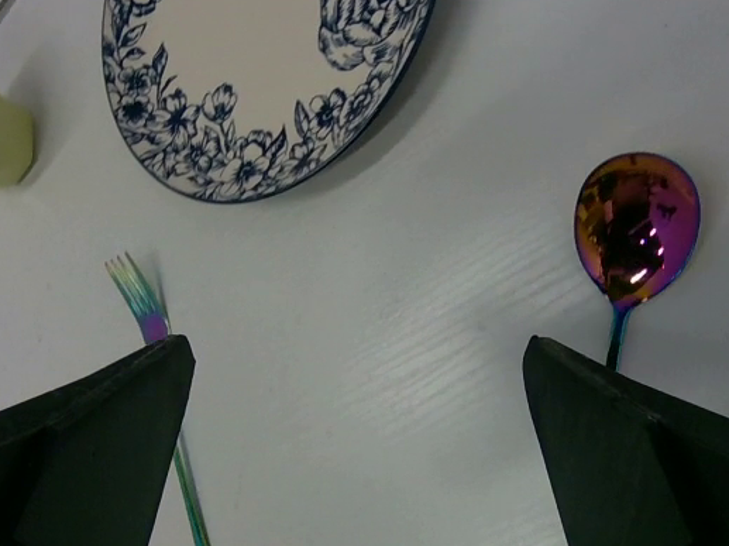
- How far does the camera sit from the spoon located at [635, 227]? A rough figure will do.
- I'd estimate 7 inches.
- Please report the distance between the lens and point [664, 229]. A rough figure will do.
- That's 7 inches.
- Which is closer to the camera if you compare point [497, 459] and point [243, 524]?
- Closer: point [497, 459]
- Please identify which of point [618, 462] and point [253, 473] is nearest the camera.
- Point [618, 462] is nearer.
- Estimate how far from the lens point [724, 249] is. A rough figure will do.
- 8 inches, roughly.
